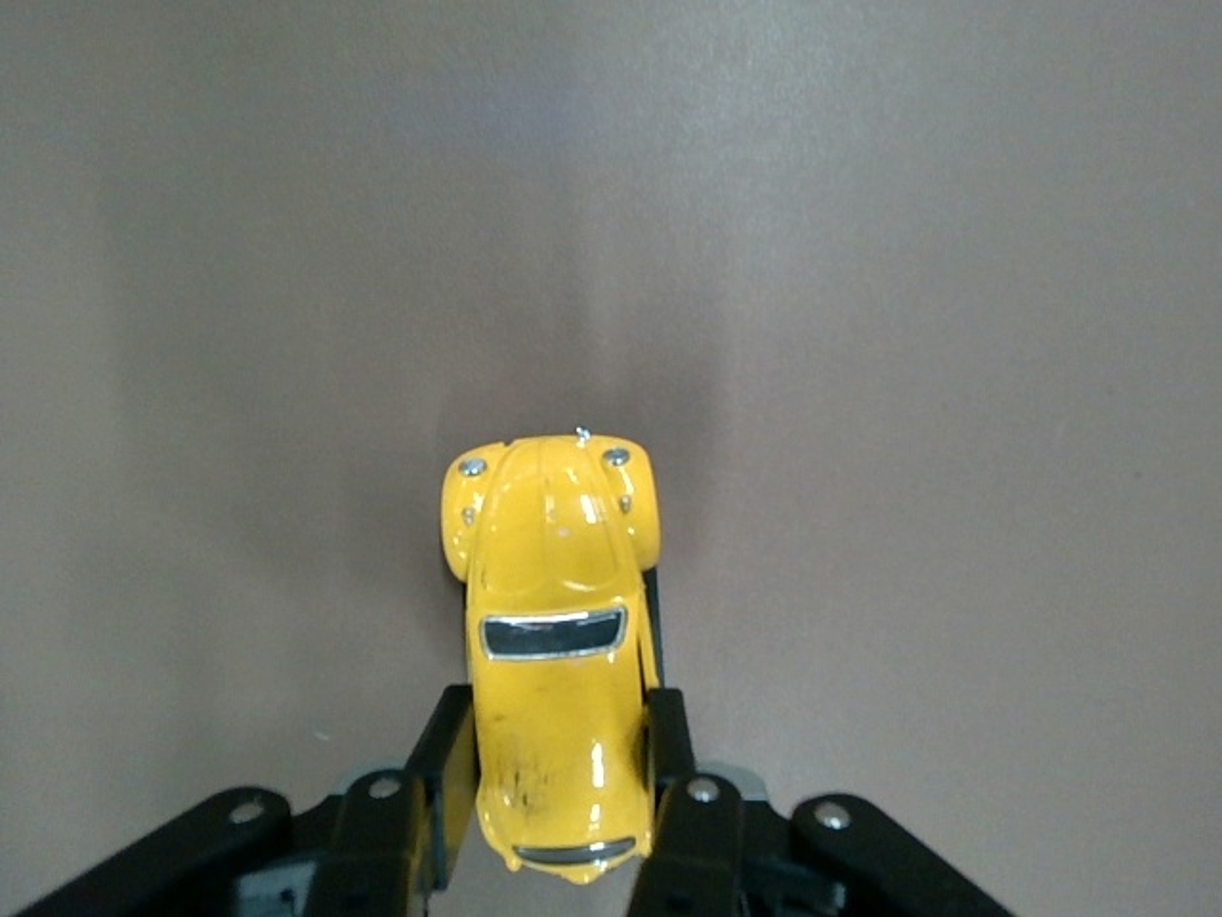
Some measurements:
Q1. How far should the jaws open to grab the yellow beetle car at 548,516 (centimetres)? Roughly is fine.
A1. 4 cm.

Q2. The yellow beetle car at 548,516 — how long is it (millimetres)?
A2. 91 mm.

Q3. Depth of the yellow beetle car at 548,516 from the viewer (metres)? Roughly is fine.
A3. 0.15 m.

